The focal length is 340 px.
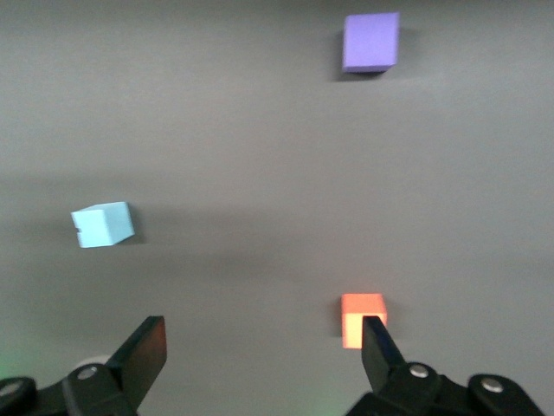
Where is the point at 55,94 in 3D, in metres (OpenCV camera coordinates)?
(-0.376, -0.193, 0.559)

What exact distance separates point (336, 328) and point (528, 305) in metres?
0.31

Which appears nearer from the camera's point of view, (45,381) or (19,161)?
(19,161)

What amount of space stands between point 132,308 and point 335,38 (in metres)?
0.59

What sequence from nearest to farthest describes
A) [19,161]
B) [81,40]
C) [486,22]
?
[486,22] < [81,40] < [19,161]

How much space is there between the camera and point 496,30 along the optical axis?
1.455 feet

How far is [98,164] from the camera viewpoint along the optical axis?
0.58m

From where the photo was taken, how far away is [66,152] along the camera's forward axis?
22.96 inches

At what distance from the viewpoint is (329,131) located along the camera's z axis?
0.51 meters

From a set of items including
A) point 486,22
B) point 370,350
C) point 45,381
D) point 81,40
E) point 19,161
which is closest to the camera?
point 370,350

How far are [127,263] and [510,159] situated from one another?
657 mm

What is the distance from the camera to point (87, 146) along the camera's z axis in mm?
574

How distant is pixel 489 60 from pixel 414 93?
0.10 meters

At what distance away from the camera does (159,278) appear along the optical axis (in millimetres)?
619

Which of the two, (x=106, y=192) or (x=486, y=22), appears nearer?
(x=486, y=22)

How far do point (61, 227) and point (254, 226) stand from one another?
374 mm

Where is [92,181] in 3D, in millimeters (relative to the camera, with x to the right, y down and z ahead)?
(-332, -49, 590)

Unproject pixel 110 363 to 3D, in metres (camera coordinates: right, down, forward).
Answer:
(-0.059, 0.054, 0.116)

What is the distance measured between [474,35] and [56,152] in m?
0.69

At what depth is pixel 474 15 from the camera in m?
0.44

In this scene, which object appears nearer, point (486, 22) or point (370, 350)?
point (370, 350)

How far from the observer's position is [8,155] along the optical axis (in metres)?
0.60

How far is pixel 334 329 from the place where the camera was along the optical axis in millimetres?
592
